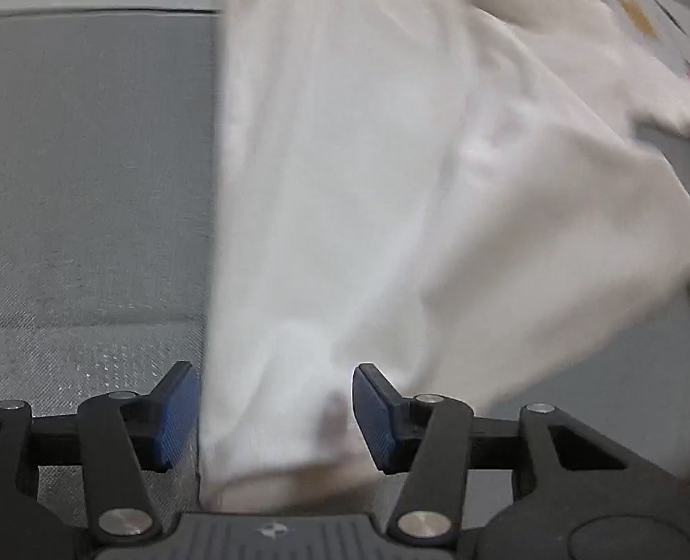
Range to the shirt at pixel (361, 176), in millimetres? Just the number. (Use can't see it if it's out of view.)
288
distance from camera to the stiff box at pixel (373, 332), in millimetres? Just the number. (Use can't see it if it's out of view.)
can't see it
